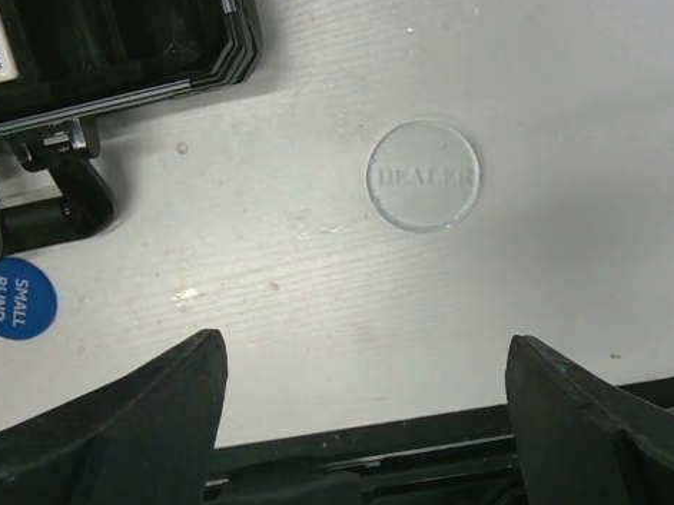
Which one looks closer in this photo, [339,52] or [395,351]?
[339,52]

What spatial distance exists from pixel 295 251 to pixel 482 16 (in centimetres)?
15.3

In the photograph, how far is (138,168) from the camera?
1.112ft

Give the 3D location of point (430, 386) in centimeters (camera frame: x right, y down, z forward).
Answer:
(5.4, 7.7, 35.4)

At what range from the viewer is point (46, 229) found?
0.33 meters

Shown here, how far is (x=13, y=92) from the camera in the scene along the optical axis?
292mm

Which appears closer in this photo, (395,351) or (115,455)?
(115,455)

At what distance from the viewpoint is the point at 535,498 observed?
0.12 m

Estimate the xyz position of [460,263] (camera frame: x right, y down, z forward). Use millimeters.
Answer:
(67, 6, 334)

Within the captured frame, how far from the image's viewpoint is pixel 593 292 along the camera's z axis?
33.0cm

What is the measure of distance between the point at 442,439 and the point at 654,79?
0.747ft

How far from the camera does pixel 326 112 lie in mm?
321

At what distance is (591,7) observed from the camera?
0.29m

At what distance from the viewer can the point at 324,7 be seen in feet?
1.01

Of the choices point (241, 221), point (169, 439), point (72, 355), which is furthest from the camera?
point (72, 355)

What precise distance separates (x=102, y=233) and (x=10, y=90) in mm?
89

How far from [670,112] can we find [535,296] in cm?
11.6

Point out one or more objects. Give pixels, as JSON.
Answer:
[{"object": "clear round disc marked DEALER", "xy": [424, 178]}]
